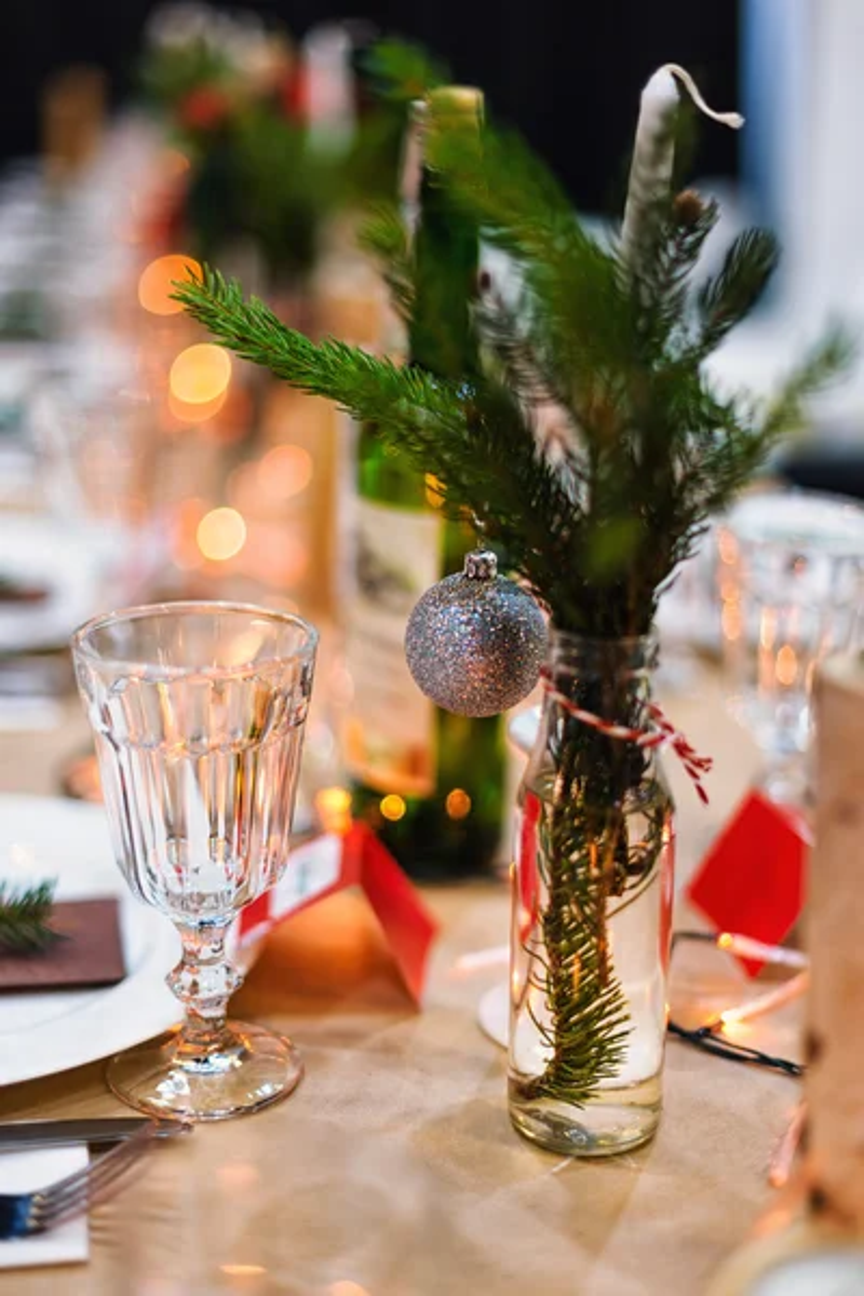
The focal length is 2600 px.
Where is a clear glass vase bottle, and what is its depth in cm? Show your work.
Position in the image: (592, 908)
Edge pixels: (584, 1154), (597, 640)
Size in pixels = √((597 − 584)² + (1154 − 640)²) = 514 px
True size ≈ 15.7 cm
Distance from the camera = focal length × true size ÷ size in pixels = 2600 × 15.7 ÷ 514 = 79.4 cm
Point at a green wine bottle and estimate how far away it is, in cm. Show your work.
Position in the image: (411, 554)
Edge pixels: (417, 878), (430, 93)
Size in pixels = √((430 − 417)² + (878 − 93)²) = 785 px
True size ≈ 31.9 cm
Distance from the camera = focal length × true size ÷ size in pixels = 2600 × 31.9 ÷ 785 = 105.7 cm
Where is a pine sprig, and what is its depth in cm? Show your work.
Position in the image: (564, 500)
Edge pixels: (513, 137), (616, 1070)
Size in pixels = √((616 − 513)² + (1070 − 137)²) = 939 px
True size ≈ 27.2 cm
Distance from the camera = focal length × true size ÷ size in pixels = 2600 × 27.2 ÷ 939 = 75.3 cm
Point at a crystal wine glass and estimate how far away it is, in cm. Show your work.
Position in the image: (201, 819)
Edge pixels: (193, 603), (210, 1117)
Size in pixels = √((210 − 193)² + (1117 − 603)²) = 514 px
True size ≈ 16.1 cm
Distance from the camera = focal length × true size ÷ size in pixels = 2600 × 16.1 ÷ 514 = 81.4 cm
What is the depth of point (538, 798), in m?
0.793
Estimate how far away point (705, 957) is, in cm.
96.0
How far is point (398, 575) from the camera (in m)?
1.045
